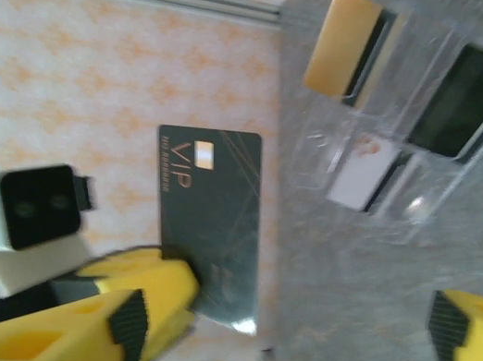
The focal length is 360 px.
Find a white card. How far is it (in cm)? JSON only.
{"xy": [362, 178], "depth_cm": 34.5}
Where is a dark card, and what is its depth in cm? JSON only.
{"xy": [211, 220], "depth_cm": 15.2}
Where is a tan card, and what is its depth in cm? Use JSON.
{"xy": [343, 40], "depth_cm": 29.4}
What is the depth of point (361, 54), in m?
0.294
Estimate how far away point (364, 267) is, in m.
0.425
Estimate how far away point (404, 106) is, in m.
0.289
